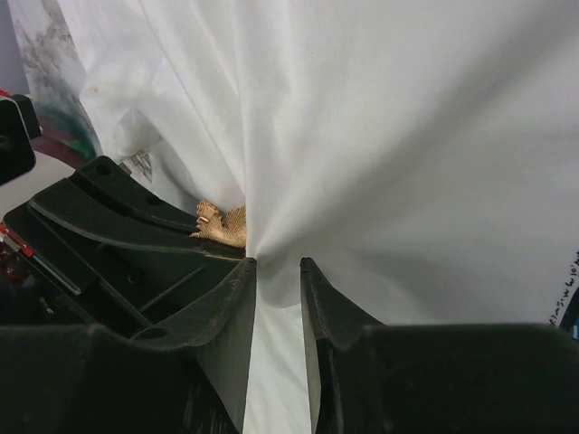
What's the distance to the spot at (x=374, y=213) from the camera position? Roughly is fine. 14 cm.
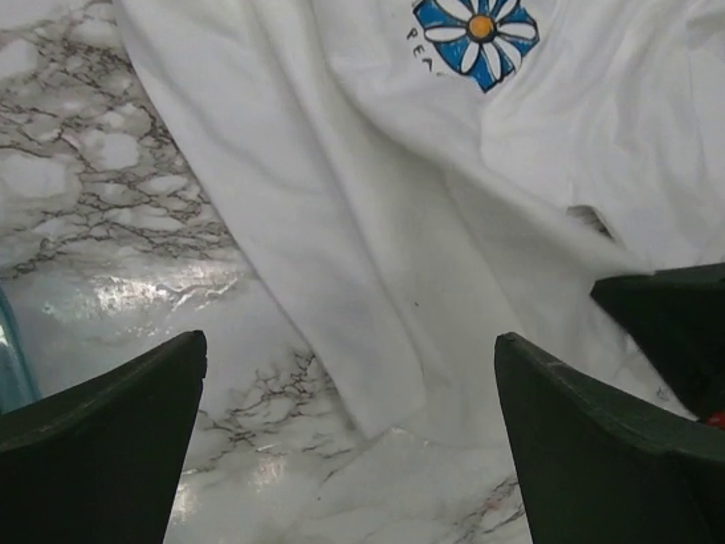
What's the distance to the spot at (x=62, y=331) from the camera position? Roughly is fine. 28 cm.
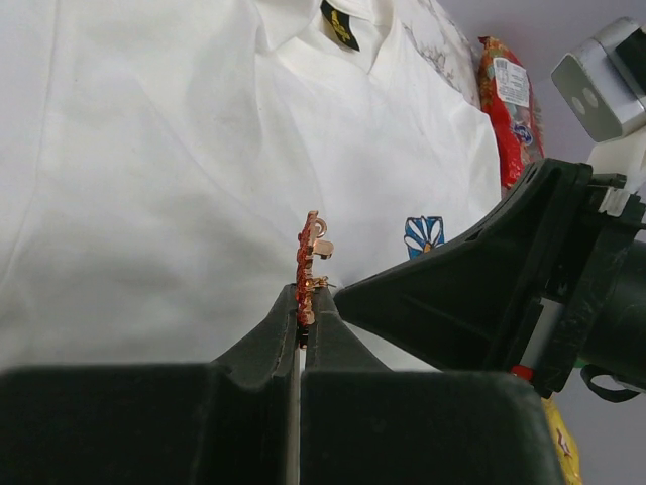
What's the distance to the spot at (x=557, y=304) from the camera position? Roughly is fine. 14 cm.
